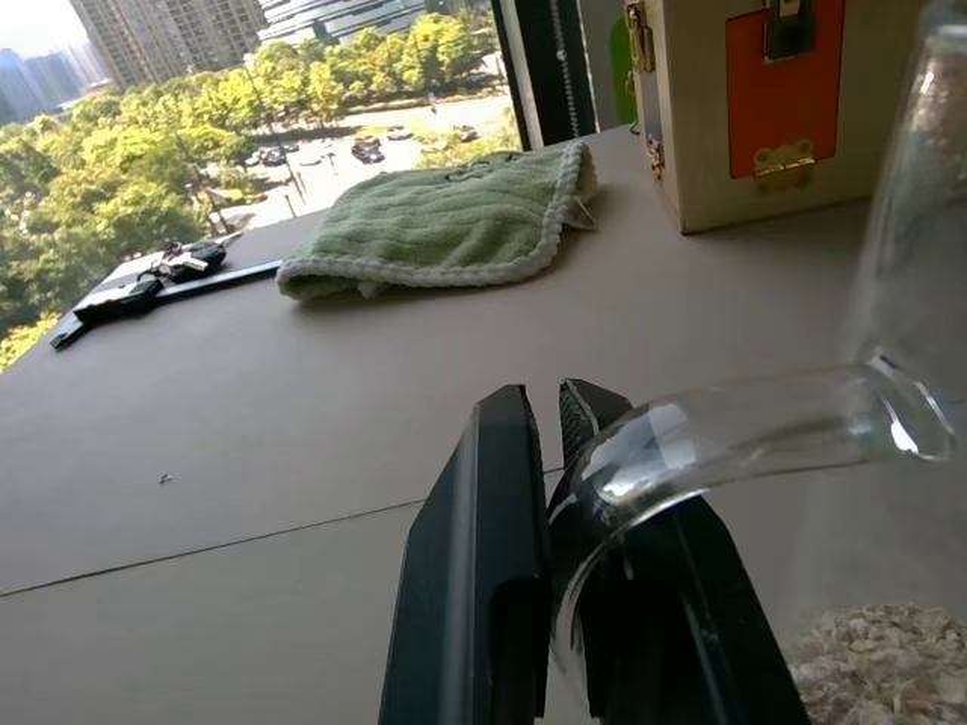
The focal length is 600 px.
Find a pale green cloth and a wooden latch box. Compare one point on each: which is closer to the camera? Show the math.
Pale green cloth: pixel (481, 222), depth ≈ 37.7 cm
Wooden latch box: pixel (771, 97), depth ≈ 28.6 cm
Depths: 28.6 < 37.7
Closer to the camera: wooden latch box
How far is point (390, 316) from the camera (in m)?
0.353
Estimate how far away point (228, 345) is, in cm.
38.9
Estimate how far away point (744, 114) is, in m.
0.293
